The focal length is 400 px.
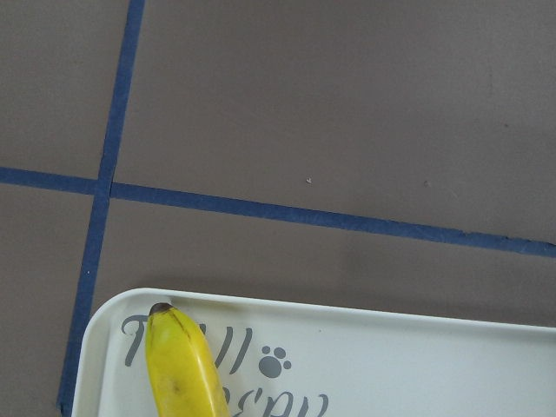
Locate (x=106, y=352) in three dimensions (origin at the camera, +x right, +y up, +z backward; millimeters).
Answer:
(-102, -84, -239)

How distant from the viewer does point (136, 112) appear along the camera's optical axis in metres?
0.259

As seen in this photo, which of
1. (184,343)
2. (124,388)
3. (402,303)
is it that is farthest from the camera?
(402,303)

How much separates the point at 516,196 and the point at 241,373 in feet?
0.707

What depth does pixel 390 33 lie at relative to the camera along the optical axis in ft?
0.912

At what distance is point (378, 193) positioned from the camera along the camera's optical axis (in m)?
0.266

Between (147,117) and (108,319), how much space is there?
12.6 cm

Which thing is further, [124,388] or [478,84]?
[478,84]

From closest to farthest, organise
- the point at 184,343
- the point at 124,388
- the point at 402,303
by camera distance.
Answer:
1. the point at 184,343
2. the point at 124,388
3. the point at 402,303

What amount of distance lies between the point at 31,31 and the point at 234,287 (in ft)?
0.687

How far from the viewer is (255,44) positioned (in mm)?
270

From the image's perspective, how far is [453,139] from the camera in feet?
0.899

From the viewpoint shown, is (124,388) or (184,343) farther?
(124,388)

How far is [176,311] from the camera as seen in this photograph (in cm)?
22.7

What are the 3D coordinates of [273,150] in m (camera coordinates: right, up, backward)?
(-0.003, 0.039, -0.263)

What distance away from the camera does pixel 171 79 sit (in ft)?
0.861

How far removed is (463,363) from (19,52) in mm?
345

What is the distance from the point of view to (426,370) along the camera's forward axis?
25.4 cm

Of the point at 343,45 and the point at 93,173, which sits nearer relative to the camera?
the point at 93,173

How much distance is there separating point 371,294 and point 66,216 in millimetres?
197

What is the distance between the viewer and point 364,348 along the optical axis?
25.2 cm

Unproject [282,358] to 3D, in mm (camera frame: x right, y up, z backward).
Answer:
(3, -91, -248)

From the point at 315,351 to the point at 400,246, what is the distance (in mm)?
86
